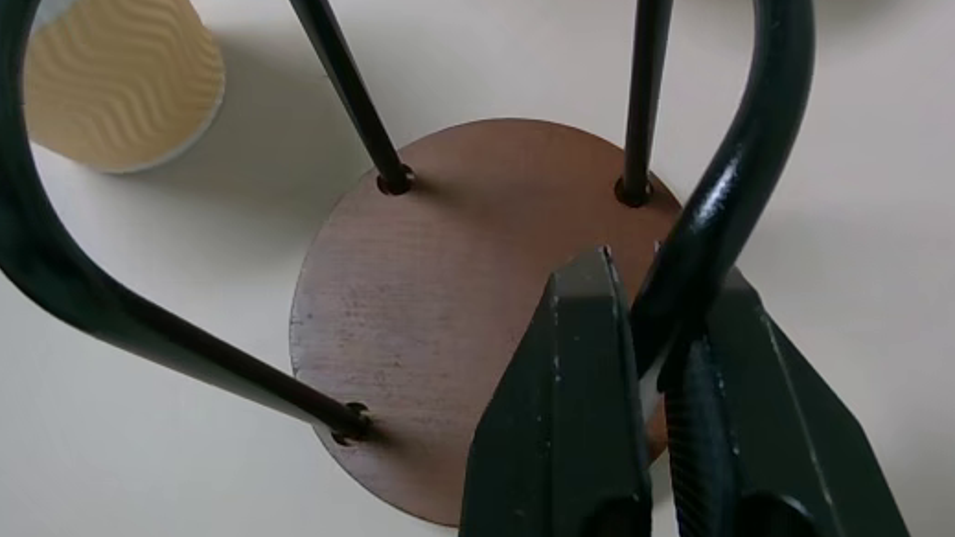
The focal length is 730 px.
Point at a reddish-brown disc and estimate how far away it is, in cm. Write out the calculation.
Location: (455, 306)
Opposite edges: (331, 451), (577, 129)
Size in pixels = √((577 - 331)² + (451 - 129)²) = 405 px
True size ≈ 9.5 cm
Depth = focal length · true size / size in pixels = 730 · 9.5 / 405 = 17.1 cm
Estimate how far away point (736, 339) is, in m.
0.071
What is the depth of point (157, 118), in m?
0.194
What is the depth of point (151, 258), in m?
0.202
